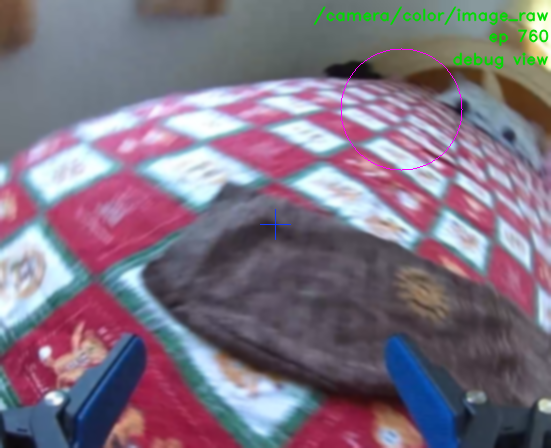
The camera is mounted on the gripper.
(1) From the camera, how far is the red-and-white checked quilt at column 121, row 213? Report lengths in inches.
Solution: 8.3 inches
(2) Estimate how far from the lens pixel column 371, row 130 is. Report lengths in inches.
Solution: 19.1 inches
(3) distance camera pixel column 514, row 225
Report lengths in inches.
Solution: 14.9 inches
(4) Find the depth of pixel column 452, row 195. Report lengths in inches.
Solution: 15.3 inches
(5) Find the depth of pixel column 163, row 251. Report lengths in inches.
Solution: 7.5 inches
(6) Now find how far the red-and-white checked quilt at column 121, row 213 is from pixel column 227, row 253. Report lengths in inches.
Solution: 3.7 inches
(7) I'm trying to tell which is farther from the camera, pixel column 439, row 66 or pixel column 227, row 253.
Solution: pixel column 439, row 66
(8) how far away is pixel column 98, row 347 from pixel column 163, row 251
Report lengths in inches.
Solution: 3.1 inches
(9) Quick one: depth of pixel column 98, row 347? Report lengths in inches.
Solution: 5.2 inches
